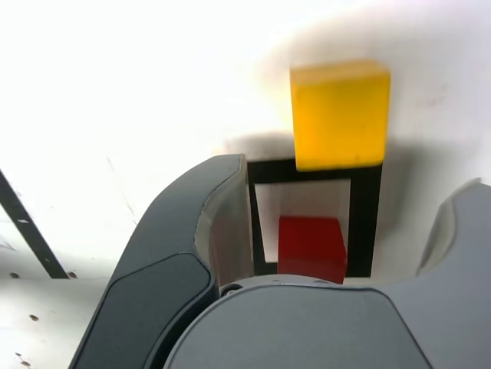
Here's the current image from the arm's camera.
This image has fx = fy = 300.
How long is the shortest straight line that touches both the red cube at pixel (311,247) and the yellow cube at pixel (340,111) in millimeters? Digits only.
57
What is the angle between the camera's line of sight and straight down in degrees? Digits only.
32
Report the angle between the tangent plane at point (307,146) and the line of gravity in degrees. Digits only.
89
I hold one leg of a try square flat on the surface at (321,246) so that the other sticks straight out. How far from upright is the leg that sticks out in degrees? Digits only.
90
